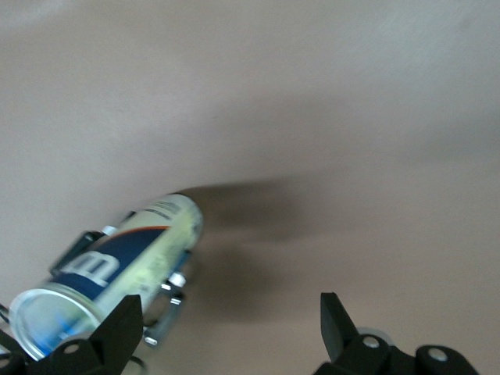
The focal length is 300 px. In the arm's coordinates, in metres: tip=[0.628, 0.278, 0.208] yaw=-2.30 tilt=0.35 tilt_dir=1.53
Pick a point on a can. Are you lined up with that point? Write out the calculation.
Can: at (130, 261)
Where the gripper would land: (289, 182)
Gap right in the image: about -0.113 m
Gap up in the image: about -0.033 m
Image right, in the arm's axes = (cos(yaw), sin(yaw)) = (cos(-2.30), sin(-2.30)) = (-0.666, -0.746)
Image up, in the arm's axes = (-sin(yaw), cos(yaw)) = (0.746, -0.666)
Move = gap right * image right + gap up * image up = -0.113 * (-0.666, -0.746) + (-0.033) * (0.746, -0.666) = (0.051, 0.106) m
Goal = tip + move = (0.628, 0.278) + (0.051, 0.106) = (0.679, 0.384) m
Length of the move = sqrt(0.051^2 + 0.106^2) = 0.118 m
Lined up (within 0.02 m)? 0.118 >= 0.02, so no
